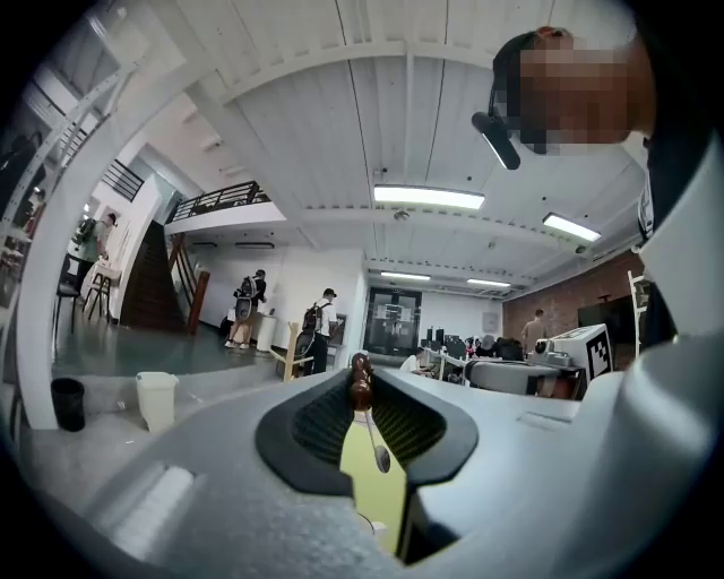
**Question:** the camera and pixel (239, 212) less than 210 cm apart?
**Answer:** No

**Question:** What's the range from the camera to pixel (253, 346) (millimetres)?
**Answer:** 3449

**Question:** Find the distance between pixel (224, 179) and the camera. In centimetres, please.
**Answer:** 467

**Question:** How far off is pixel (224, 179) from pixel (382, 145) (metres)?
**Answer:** 6.63

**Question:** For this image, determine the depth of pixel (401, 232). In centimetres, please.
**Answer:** 325

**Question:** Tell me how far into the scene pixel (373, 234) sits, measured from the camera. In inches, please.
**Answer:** 138

